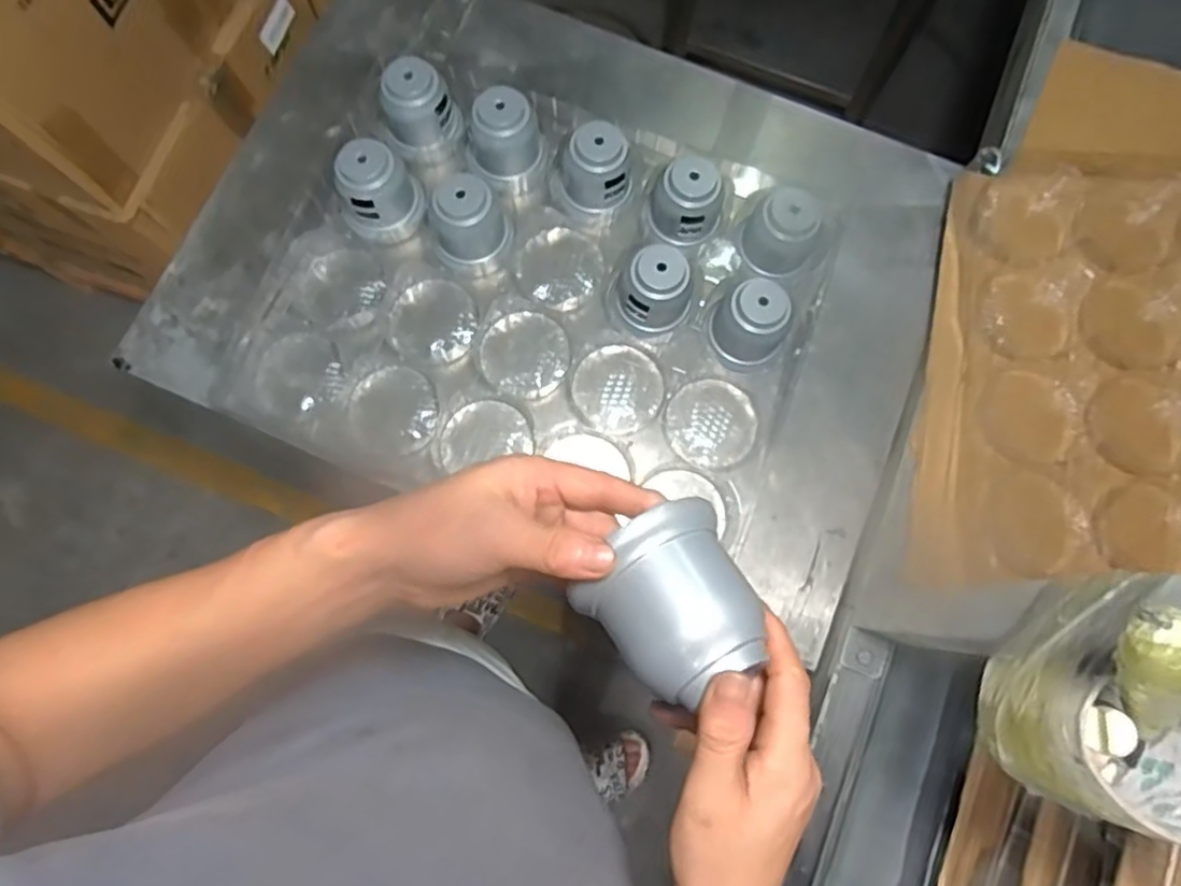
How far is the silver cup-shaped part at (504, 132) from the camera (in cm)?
74.4
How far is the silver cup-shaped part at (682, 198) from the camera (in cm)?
72.0
